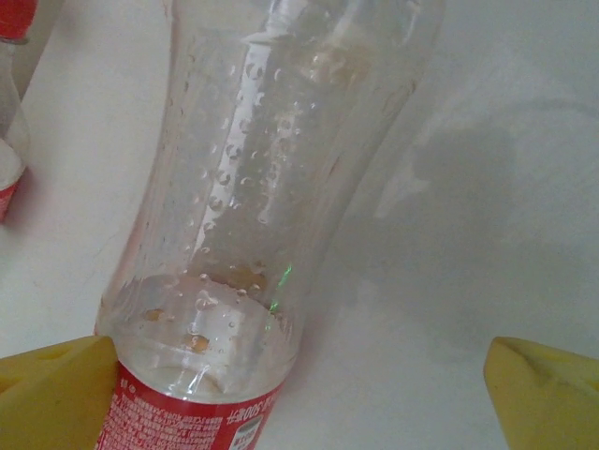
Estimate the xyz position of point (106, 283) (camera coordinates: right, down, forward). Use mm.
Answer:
(-93, 29, 178)

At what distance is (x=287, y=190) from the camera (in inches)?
4.95

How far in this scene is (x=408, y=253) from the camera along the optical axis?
0.403 feet

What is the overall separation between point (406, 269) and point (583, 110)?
6.7cm

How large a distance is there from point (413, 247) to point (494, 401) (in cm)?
4.9

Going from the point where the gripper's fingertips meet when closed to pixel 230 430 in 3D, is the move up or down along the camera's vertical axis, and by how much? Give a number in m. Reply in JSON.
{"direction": "down", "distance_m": 0.022}

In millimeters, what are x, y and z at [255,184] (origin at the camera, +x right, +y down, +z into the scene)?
(-14, -14, 125)

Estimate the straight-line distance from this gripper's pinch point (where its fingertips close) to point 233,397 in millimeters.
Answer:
21

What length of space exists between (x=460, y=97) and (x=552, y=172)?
0.112 ft

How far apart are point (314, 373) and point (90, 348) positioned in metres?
0.085

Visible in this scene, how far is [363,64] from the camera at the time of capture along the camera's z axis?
118 millimetres

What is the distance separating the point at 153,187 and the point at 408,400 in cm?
13.0

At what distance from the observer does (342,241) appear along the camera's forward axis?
0.131m

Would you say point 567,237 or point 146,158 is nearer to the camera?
point 567,237

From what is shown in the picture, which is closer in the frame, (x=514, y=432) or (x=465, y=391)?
(x=514, y=432)

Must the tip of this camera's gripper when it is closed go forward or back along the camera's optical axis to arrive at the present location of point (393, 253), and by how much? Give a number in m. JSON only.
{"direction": "forward", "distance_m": 0.031}

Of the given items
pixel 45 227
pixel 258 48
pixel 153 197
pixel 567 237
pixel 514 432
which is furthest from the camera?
pixel 45 227

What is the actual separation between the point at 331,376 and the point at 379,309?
3.4 centimetres

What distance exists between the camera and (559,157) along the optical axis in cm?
10.3

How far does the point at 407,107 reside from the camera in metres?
0.116

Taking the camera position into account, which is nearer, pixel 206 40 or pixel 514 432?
pixel 514 432

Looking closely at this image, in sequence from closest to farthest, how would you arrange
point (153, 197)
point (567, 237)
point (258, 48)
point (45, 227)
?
point (567, 237) → point (258, 48) → point (153, 197) → point (45, 227)

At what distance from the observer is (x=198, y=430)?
0.093 m

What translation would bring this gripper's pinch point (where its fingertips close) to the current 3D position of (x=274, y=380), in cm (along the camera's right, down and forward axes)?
(-0.8, 1.1, 1.3)

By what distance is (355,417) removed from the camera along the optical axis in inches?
5.46

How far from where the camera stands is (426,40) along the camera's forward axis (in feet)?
0.366

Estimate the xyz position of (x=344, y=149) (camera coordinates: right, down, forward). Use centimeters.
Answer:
(1.6, -2.5, 12.4)
